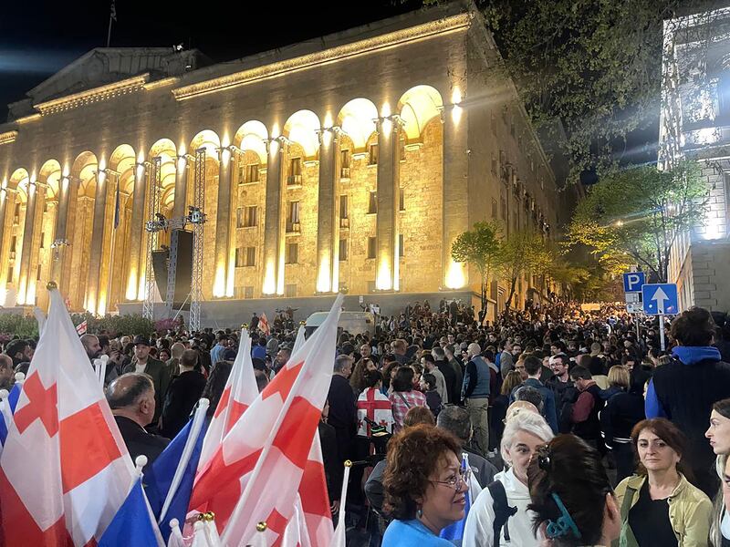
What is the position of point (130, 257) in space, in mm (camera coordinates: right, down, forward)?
(-17136, -1165, 41031)

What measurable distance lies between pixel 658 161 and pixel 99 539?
46074mm

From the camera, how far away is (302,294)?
34719mm

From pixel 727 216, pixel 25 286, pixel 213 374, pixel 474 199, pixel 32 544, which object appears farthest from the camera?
pixel 25 286

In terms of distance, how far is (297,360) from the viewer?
10.3ft

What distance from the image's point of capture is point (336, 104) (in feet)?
112

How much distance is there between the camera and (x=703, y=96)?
7.60m

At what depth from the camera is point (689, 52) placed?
696cm

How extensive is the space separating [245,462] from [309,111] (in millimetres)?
34064

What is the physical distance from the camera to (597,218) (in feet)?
111

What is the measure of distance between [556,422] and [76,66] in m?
50.0

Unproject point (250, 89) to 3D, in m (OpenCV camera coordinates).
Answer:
(-7.54, -12.11, 37.06)

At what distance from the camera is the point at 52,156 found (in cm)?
4431

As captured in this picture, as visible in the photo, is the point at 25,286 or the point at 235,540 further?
the point at 25,286

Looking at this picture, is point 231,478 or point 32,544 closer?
point 32,544

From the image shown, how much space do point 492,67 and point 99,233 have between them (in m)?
41.2

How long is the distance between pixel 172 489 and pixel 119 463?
0.91ft

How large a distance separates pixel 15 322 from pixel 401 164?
2183cm

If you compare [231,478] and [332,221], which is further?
[332,221]

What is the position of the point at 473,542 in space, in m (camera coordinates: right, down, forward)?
(0.52, 1.31, 2.73)

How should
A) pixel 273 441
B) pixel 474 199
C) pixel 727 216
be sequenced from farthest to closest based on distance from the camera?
1. pixel 474 199
2. pixel 727 216
3. pixel 273 441

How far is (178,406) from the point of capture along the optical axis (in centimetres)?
582

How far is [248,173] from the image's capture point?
39.7 meters
